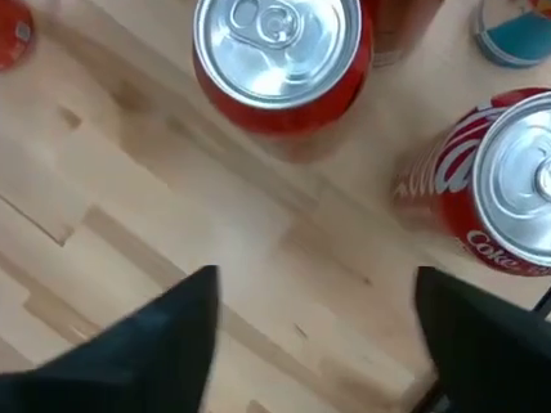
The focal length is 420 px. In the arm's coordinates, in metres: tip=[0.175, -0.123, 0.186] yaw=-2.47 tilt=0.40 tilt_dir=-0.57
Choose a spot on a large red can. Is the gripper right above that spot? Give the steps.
Large red can: at (281, 39)
Where the gripper would land: (339, 246)
Offset right in the picture ≈ -0.016 m
Offset up in the picture ≈ 0.076 m
Picture right, in the arm's axes = (cos(yaw), sin(yaw)) = (cos(-2.47), sin(-2.47)) = (-0.783, -0.622)
Picture up, in the arm's axes = (-sin(yaw), cos(yaw)) = (0.622, -0.783)
Move = offset right × picture right + offset up × picture up = -0.016 × (-0.783, -0.622) + 0.076 × (0.622, -0.783) = (0.060, -0.050) m
Target = tip + move = (0.175, -0.123) + (0.060, -0.050) = (0.235, -0.173) m
Distance to move = √(0.060² + (-0.050)²) = 0.078 m
Lined up (within 0.02 m)? 0.078 ≥ 0.02, so no
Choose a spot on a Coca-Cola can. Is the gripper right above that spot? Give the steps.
Coca-Cola can: at (532, 185)
Where the gripper would land: (339, 246)
Offset right in the picture ≈ 0.060 m
Offset up in the picture ≈ 0.029 m
Picture right, in the arm's axes = (cos(yaw), sin(yaw)) = (cos(-2.47), sin(-2.47)) = (-0.783, -0.622)
Picture up, in the arm's axes = (-sin(yaw), cos(yaw)) = (0.622, -0.783)
Move = offset right × picture right + offset up × picture up = 0.060 × (-0.783, -0.622) + 0.029 × (0.622, -0.783) = (-0.029, -0.060) m
Target = tip + move = (0.175, -0.123) + (-0.029, -0.060) = (0.146, -0.183) m
Distance to move = √((-0.029)² + (-0.060)²) = 0.067 m
Lined up (within 0.02 m)? 0.067 ≥ 0.02, so no
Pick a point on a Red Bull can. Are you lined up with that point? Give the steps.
Red Bull can: at (529, 21)
Where the gripper would land: (339, 246)
Offset right in the picture ≈ 0.088 m
Offset up in the picture ≈ 0.111 m
Picture right, in the arm's axes = (cos(yaw), sin(yaw)) = (cos(-2.47), sin(-2.47)) = (-0.783, -0.622)
Picture up, in the arm's axes = (-sin(yaw), cos(yaw)) = (0.622, -0.783)
Move = offset right × picture right + offset up × picture up = 0.088 × (-0.783, -0.622) + 0.111 × (0.622, -0.783) = (0.000, -0.142) m
Target = tip + move = (0.175, -0.123) + (0.000, -0.142) = (0.175, -0.265) m
Distance to move = √(0.000² + (-0.142)²) = 0.142 m
Lined up (within 0.02 m)? 0.142 ≥ 0.02, so no
